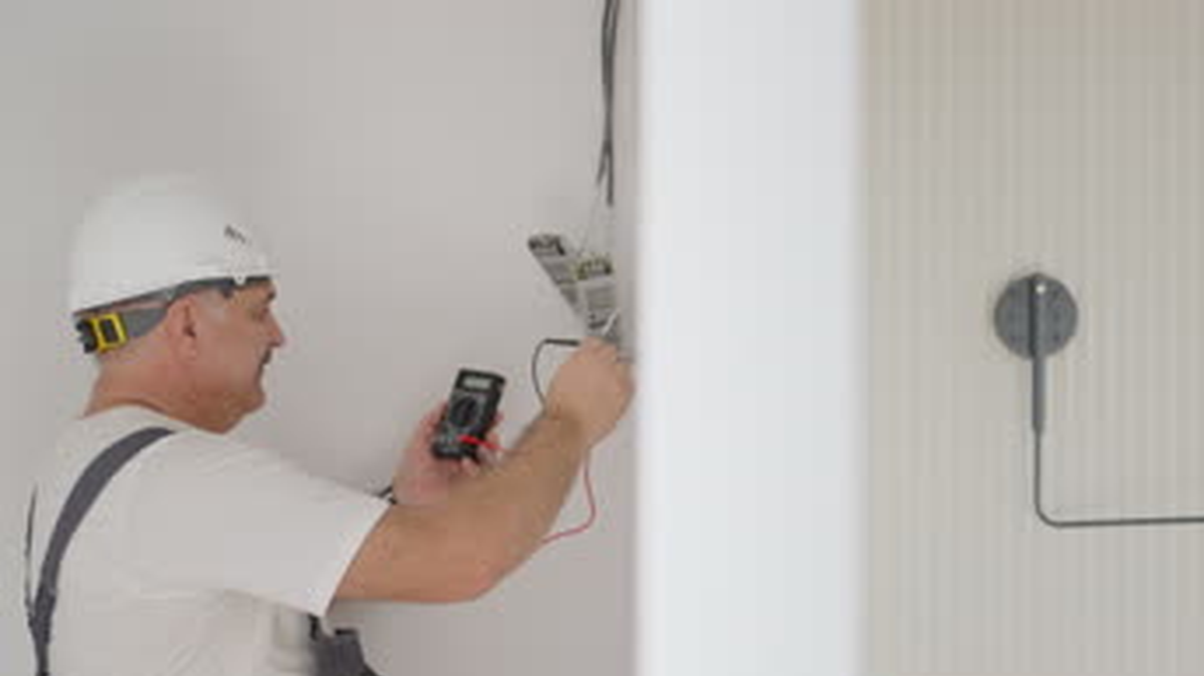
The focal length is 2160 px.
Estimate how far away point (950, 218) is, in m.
2.44
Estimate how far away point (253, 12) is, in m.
3.40
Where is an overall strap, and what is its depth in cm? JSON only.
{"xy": [54, 569], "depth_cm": 292.3}
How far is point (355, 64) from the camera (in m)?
3.40
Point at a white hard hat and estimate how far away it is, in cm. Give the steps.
Position in the image: (159, 243)
Opposite edges: (75, 257), (246, 229)
Apparent size = sqrt((246 - 75)^2 + (257 - 229)^2) = 173 px
True size ≈ 24.3 cm
Distance = focal length * true size / apparent size = 2160 * 24.3 / 173 = 303.4 cm
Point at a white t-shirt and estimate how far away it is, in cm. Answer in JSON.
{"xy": [194, 607], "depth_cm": 293.8}
